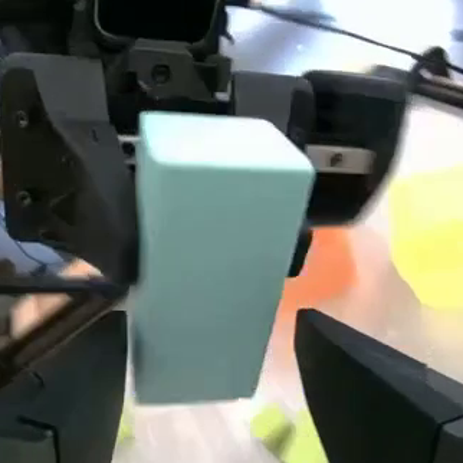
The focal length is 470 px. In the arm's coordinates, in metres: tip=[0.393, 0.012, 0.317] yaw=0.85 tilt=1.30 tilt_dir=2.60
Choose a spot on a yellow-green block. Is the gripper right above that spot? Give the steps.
Yellow-green block: pixel (304, 457)
Where the gripper would land: (223, 336)
Offset right in the image ≈ -0.075 m (measured parallel to the ground, though from here the point appears right of the landing spot)
Offset up in the image ≈ 0.118 m (measured parallel to the ground, though from here the point appears below the landing spot)
Image right, in the arm's axes = (cos(yaw), sin(yaw)) = (cos(0.85), sin(0.85)) = (0.660, 0.751)
Image up, in the arm's axes = (-sin(yaw), cos(yaw)) = (-0.751, 0.660)
Move = offset right * image right + offset up * image up = -0.075 * (0.660, 0.751) + 0.118 * (-0.751, 0.660) = (-0.138, 0.022) m
Target = tip + move = (0.393, 0.012) + (-0.138, 0.022) = (0.255, 0.034) m
Distance to move = sqrt((-0.138)^2 + 0.022^2) = 0.140 m
Lined up (within 0.02 m)? 0.140 >= 0.02, so no
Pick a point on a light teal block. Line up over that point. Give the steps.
Light teal block: pixel (225, 173)
Where the gripper would land: (223, 336)
Offset right in the image ≈ 0.020 m
Offset up in the image ≈ 0.004 m
Image right, in the arm's axes = (cos(yaw), sin(yaw)) = (cos(0.85), sin(0.85)) = (0.660, 0.751)
Image up, in the arm's axes = (-sin(yaw), cos(yaw)) = (-0.751, 0.660)
Move = offset right * image right + offset up * image up = 0.020 * (0.660, 0.751) + 0.004 * (-0.751, 0.660) = (0.010, 0.018) m
Target = tip + move = (0.393, 0.012) + (0.010, 0.018) = (0.403, 0.030) m
Distance to move = sqrt(0.010^2 + 0.018^2) = 0.021 m
Lined up before the move (within 0.02 m)? 0.021 >= 0.02, so no
